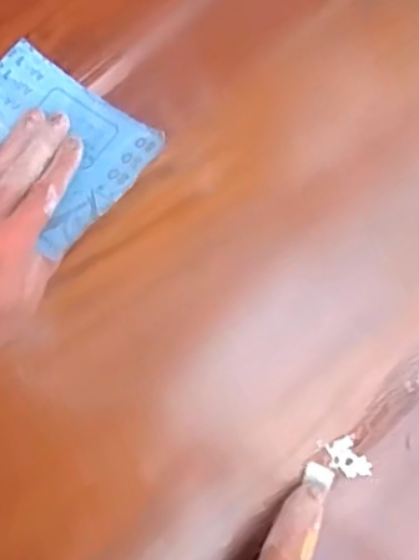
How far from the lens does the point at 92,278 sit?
48.3cm

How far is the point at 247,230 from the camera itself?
490 millimetres

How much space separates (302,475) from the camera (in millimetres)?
452

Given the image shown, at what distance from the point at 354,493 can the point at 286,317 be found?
108mm

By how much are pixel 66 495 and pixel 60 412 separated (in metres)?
0.048

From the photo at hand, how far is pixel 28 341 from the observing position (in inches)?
18.73

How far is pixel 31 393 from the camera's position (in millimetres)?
469

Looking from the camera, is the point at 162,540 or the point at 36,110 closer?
the point at 162,540

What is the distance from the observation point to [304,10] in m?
0.528

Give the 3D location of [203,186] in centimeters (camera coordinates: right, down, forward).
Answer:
(-0.4, -6.5, 49.7)

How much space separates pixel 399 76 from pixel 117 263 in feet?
0.800

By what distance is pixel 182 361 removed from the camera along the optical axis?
475 mm

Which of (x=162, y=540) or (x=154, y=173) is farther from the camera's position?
(x=154, y=173)

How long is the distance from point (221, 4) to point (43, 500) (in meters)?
0.365

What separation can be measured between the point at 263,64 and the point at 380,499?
0.297 m

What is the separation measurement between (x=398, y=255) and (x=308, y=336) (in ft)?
0.265

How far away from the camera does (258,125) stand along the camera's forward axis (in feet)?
1.659

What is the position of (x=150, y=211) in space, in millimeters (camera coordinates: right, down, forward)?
(-41, -48, 492)

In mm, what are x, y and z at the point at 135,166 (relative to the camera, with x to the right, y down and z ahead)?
(-50, -77, 478)

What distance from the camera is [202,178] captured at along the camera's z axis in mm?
498
